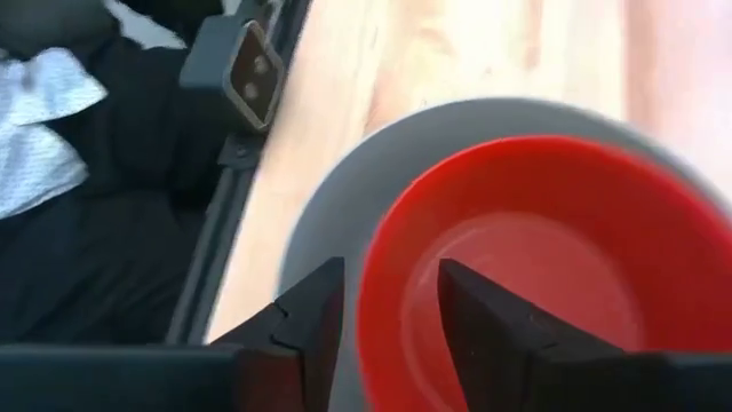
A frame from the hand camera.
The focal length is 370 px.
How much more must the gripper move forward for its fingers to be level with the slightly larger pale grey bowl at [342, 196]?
4 cm
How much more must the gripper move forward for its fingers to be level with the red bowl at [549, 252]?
3 cm
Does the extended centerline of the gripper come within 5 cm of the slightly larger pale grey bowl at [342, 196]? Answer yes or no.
Yes
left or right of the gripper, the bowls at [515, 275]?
Right
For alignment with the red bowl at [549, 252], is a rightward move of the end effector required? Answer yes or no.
Yes
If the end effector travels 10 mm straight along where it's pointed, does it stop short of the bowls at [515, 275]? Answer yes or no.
Yes
